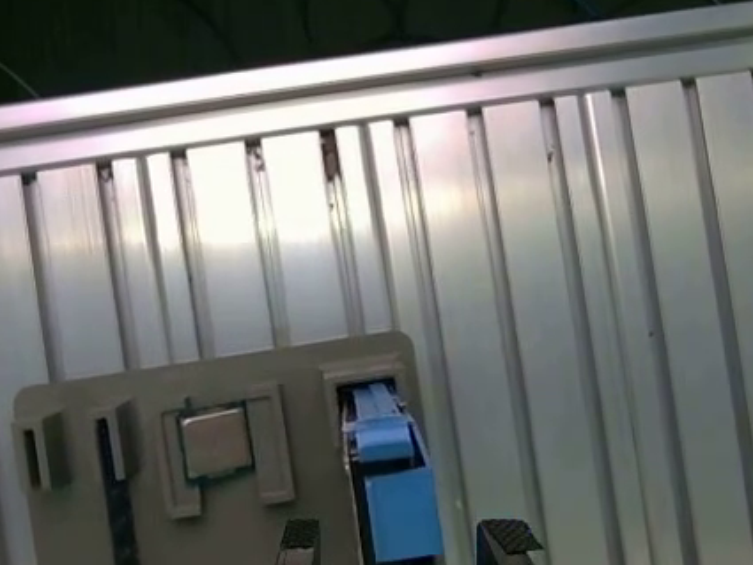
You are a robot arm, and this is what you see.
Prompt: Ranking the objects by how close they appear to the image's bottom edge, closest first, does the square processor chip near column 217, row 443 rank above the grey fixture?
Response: No.

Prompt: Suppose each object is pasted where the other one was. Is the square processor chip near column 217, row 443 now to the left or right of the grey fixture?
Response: Left.

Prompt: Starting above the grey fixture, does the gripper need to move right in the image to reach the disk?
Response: Yes.

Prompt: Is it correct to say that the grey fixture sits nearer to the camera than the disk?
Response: No.

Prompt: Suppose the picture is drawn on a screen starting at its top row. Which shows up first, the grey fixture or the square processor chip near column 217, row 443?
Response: The square processor chip.

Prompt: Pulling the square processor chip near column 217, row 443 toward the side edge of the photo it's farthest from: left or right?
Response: Right.

